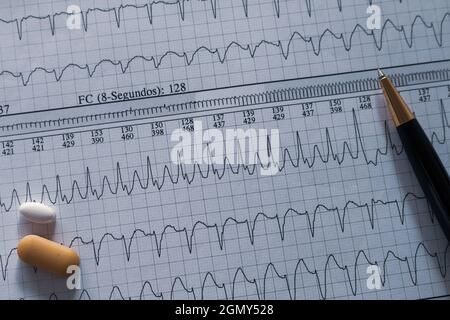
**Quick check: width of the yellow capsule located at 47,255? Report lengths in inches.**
0.4 inches

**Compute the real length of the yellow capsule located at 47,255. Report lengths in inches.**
0.8 inches

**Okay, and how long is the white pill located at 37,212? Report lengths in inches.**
0.5 inches

